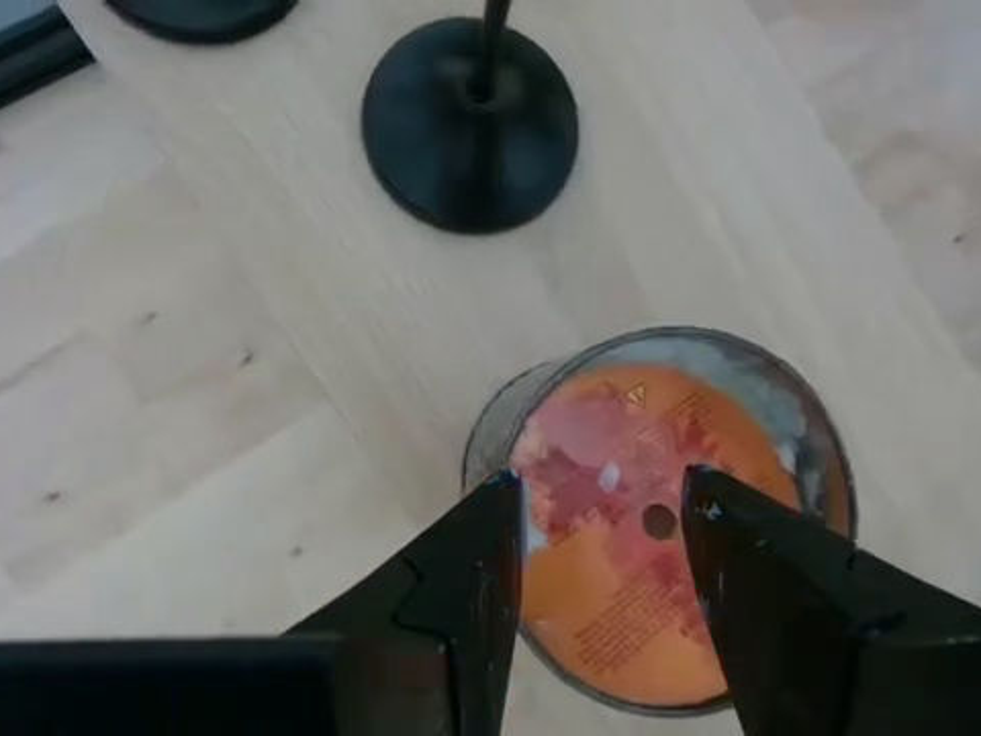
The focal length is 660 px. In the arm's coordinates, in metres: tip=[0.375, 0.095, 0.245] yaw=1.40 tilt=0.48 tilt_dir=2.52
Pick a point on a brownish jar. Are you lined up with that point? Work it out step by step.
Brownish jar: pixel (655, 534)
Going straight down, the gripper lands at: (565, 481)
Gap right in the picture ≈ 0.017 m
Gap up in the picture ≈ -0.010 m
Picture right, in the arm's axes = (cos(yaw), sin(yaw)) = (cos(1.40), sin(1.40)) = (0.170, 0.985)
Picture up, in the arm's axes = (-sin(yaw), cos(yaw)) = (-0.985, 0.170)
Move = gap right × picture right + gap up × picture up = 0.017 × (0.170, 0.985) + (-0.010) × (-0.985, 0.170) = (0.013, 0.015) m
Target = tip + move = (0.375, 0.095) + (0.013, 0.015) = (0.388, 0.110) m
Distance to move = √(0.013² + 0.015²) = 0.01985 m
Lined up (within 0.02 m)? 0.01985 < 0.02, so yes
